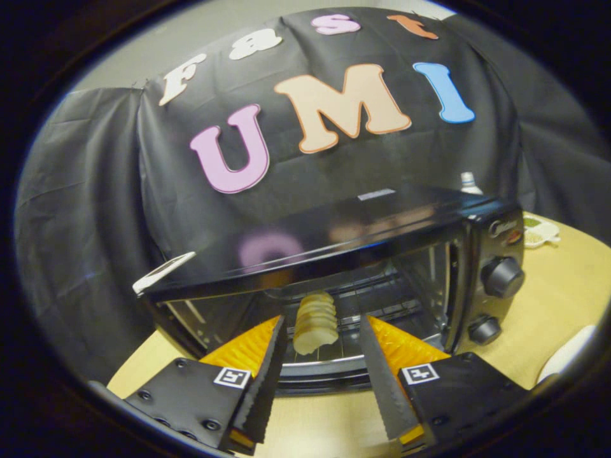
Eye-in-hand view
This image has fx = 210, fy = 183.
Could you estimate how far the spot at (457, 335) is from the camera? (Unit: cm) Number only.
12.5
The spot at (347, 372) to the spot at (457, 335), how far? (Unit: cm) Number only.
12.3
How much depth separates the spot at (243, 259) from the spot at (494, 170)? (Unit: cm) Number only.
30.8
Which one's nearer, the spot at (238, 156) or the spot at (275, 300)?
spot at (275, 300)
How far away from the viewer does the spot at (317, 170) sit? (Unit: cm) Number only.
57.4
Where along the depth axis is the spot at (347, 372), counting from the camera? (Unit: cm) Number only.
16.9
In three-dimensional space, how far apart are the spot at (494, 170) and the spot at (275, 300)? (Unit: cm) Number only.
80.6
